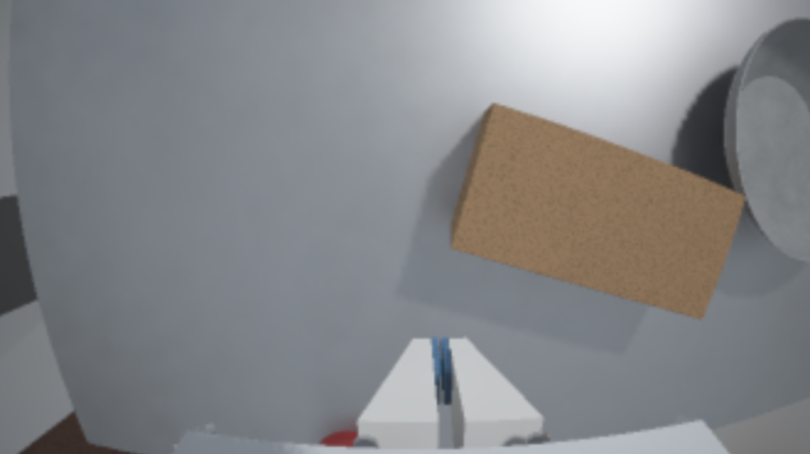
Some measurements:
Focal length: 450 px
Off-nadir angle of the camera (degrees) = 11
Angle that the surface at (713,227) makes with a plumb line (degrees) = 90
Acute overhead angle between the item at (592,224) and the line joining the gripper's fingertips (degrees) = 16
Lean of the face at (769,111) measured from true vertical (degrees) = 90
